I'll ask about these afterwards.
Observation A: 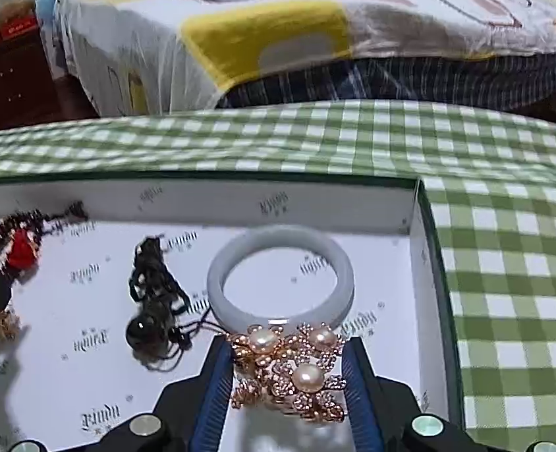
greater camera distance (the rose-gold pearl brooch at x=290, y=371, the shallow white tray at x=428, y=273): The shallow white tray
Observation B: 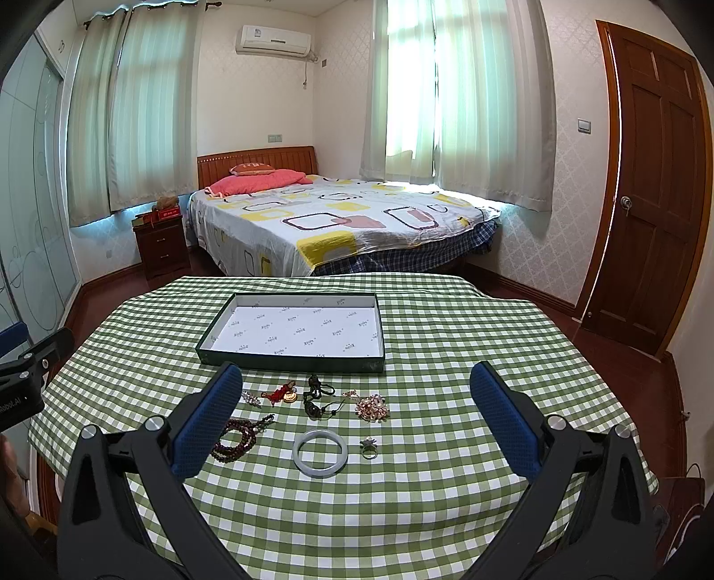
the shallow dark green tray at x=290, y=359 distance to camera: 41.6cm
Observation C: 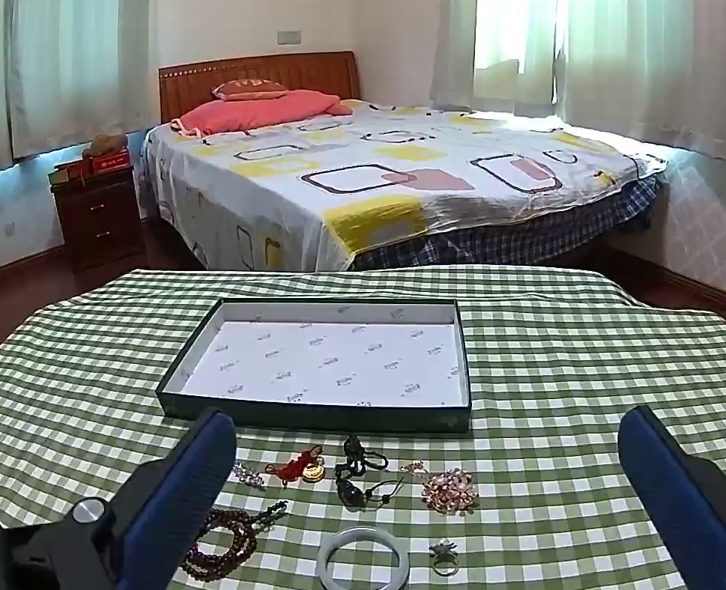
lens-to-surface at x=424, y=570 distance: 30.1cm
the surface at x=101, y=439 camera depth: 43.4cm
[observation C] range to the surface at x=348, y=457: 40.6cm
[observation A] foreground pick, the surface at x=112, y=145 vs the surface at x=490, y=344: The surface at x=490, y=344
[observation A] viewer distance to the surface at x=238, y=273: 20.1cm
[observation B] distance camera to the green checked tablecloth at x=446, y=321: 56.2cm
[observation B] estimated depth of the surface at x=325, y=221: 103.8cm
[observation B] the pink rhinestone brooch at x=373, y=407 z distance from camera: 35.9cm
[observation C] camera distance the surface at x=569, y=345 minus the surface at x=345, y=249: -28.5cm
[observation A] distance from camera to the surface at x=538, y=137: 33.0cm
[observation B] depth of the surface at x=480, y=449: 28.9cm
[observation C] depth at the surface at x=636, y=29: 129.1cm
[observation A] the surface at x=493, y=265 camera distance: 19.3cm
